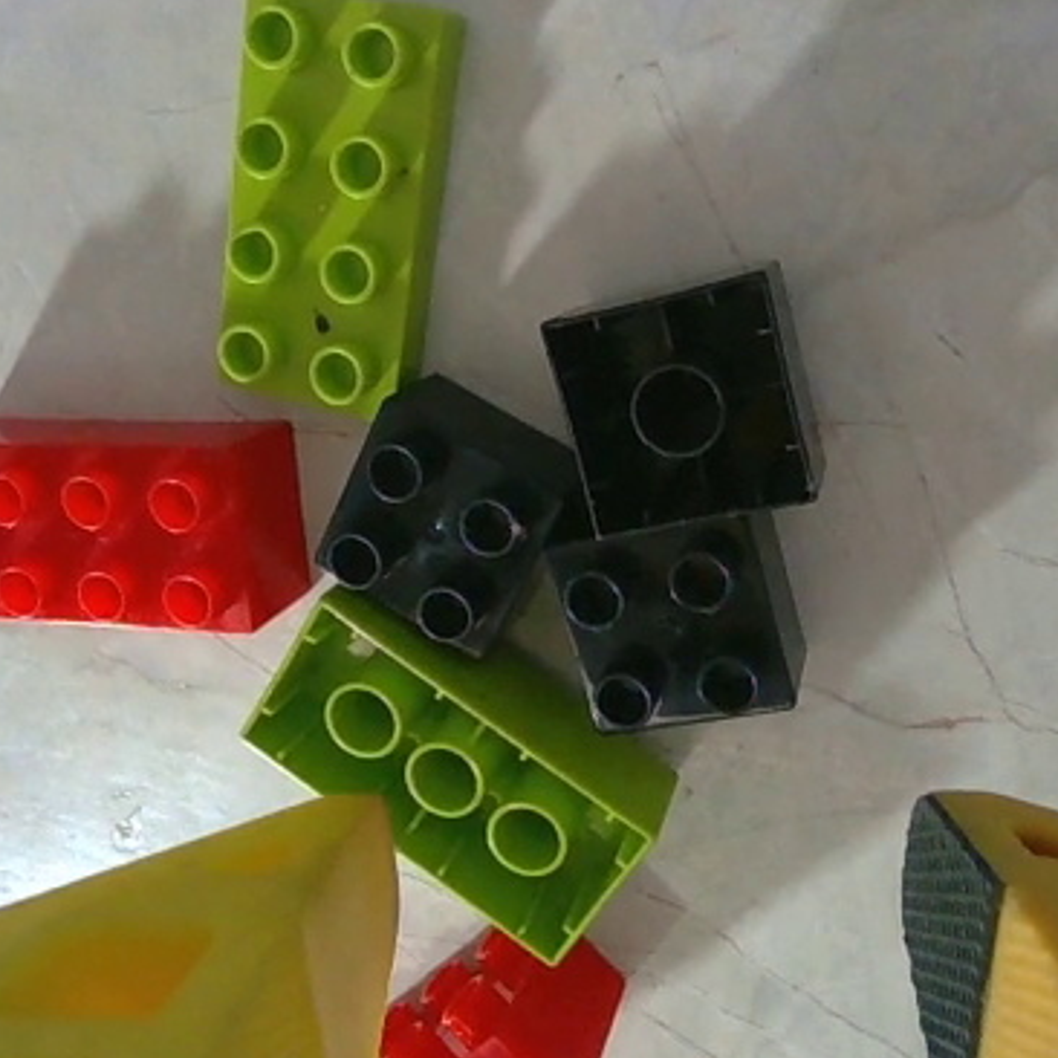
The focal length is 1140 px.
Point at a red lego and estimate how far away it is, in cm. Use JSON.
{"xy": [137, 524], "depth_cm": 18.3}
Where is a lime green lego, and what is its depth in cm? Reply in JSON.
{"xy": [348, 76], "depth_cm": 16.8}
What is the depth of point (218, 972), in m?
0.06
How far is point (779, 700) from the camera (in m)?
0.17
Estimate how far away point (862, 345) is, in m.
0.17
